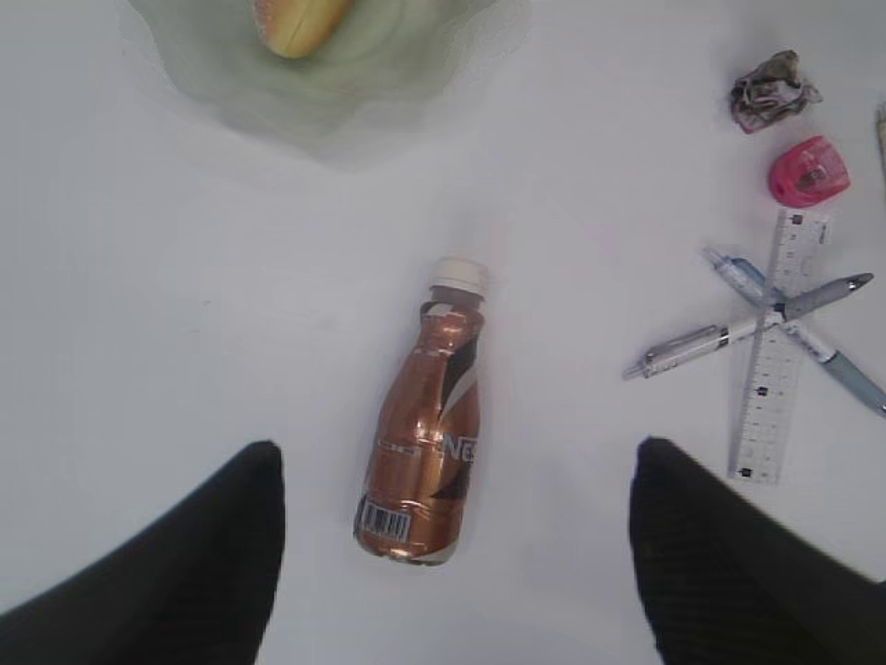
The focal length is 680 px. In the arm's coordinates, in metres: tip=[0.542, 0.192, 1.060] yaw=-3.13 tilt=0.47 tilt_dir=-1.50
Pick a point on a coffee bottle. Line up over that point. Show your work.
Coffee bottle: at (422, 449)
Where the gripper would land: (463, 413)
Gap right in the image ≈ -0.021 m
Gap up in the image ≈ -0.019 m
Image right, in the arm's axes = (cos(yaw), sin(yaw)) = (cos(-3.13), sin(-3.13)) = (-1.000, -0.012)
Image up, in the arm's axes = (-sin(yaw), cos(yaw)) = (0.012, -1.000)
Move = gap right × image right + gap up × image up = -0.021 × (-1.000, -0.012) + (-0.019) × (0.012, -1.000) = (0.021, 0.019) m
New position = tip + move = (0.542, 0.192) + (0.021, 0.019) = (0.563, 0.211) m
Length of the move = √(0.021² + 0.019²) = 0.028 m
Lined up to begin with (within 0.02 m)? 0.028 ≥ 0.02, so no
